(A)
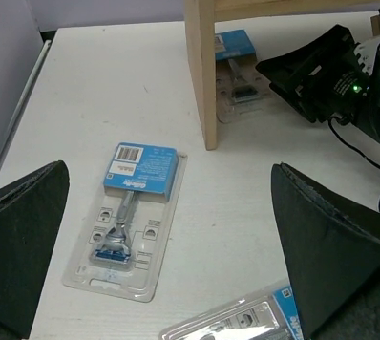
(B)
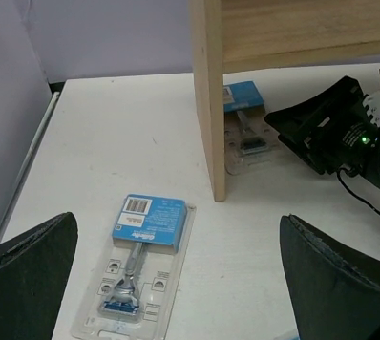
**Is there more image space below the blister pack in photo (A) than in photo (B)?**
Yes.

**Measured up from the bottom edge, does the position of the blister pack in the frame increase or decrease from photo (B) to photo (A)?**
Increase.

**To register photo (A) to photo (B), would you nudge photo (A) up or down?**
Down.

